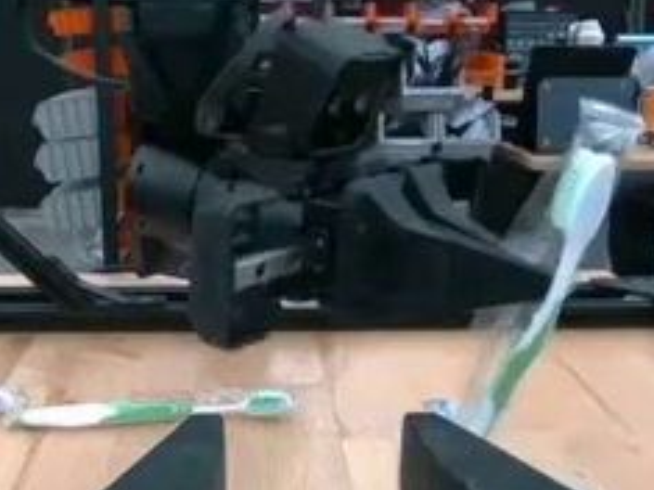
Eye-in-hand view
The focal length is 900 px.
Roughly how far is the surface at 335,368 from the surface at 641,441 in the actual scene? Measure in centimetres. Roughly 21.1 centimetres.
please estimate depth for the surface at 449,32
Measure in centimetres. Roughly 220.4 centimetres.
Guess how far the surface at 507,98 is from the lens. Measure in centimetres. Roughly 233.3 centimetres.
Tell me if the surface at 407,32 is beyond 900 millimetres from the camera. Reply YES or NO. YES.
